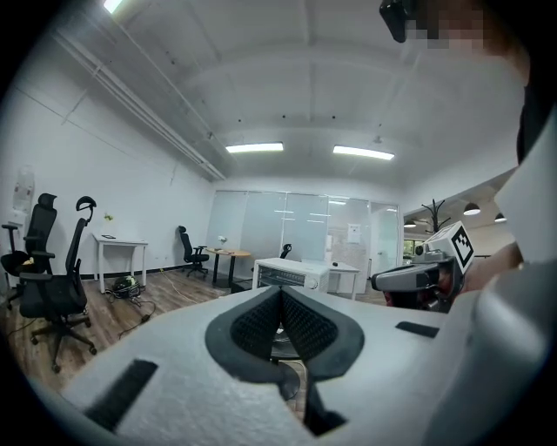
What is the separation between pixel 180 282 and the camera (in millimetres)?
2128

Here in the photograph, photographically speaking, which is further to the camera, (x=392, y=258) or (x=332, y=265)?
(x=392, y=258)

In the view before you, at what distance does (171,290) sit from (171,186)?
2200 mm

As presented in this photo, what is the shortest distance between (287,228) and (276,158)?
2.114m

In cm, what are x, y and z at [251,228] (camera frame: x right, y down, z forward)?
(-71.4, 18.2, 341.6)

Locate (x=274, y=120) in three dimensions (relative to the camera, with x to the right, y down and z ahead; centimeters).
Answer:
(-8.0, -232.2, 257.2)

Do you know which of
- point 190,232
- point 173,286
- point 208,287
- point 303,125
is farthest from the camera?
point 190,232

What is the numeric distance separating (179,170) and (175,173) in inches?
6.20

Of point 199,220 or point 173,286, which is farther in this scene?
point 199,220

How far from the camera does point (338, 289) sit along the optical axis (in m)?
2.828

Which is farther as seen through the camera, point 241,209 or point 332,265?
point 241,209

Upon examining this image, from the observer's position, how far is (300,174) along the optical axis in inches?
136.07

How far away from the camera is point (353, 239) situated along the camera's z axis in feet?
9.727

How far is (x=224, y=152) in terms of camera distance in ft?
10.705

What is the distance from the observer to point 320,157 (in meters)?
3.461

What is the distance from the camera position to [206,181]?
11.856 ft

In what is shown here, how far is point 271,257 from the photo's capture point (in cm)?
321.2

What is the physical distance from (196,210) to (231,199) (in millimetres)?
1068

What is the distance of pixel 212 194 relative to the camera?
3798mm

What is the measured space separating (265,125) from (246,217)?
239.3 cm

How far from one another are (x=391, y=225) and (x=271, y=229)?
321.1 centimetres

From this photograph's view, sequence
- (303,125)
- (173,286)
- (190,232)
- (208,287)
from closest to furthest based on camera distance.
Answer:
(173,286), (208,287), (303,125), (190,232)

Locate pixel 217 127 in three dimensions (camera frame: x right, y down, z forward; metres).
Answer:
(-1.582, -2.450, 2.797)
